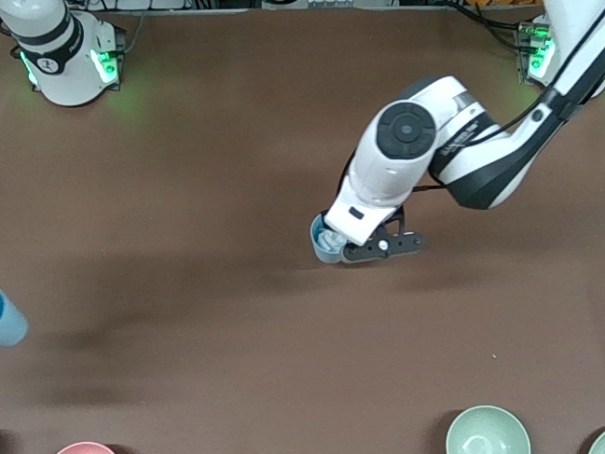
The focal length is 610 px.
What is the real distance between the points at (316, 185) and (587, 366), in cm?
59.5
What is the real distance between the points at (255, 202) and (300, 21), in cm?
44.0
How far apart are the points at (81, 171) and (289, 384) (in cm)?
60.4
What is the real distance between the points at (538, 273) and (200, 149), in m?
0.698
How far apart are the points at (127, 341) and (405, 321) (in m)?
0.499
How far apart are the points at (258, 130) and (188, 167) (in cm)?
15.9
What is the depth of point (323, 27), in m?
1.325
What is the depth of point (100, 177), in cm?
122.0
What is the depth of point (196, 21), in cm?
134.3
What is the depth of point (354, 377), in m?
1.069
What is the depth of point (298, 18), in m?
1.335
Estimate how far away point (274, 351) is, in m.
1.088
